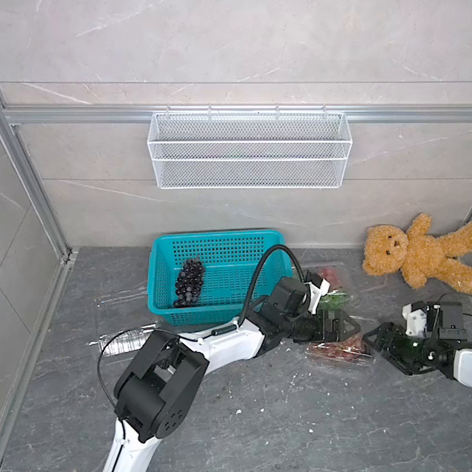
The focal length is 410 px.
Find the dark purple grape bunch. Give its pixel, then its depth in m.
(188, 283), 1.107 m
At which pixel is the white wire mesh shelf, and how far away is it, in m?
(186, 156), 0.900 m
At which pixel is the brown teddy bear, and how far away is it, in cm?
(415, 251), 112.7 cm
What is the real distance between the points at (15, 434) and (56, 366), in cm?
16.6
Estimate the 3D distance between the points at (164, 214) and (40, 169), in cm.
33.2
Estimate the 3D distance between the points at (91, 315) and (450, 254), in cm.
96.9
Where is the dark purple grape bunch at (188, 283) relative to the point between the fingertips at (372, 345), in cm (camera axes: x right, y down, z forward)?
-44.2, -14.2, 16.0
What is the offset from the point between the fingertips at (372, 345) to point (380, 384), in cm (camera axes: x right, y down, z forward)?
2.3, 9.3, 1.5
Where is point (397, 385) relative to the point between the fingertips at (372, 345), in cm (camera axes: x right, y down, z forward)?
6.1, 9.4, 1.3
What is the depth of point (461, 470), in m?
0.839
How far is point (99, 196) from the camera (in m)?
1.119
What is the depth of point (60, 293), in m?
1.157
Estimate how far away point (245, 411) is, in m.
0.919
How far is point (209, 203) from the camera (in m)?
1.154
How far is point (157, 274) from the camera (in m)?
1.063
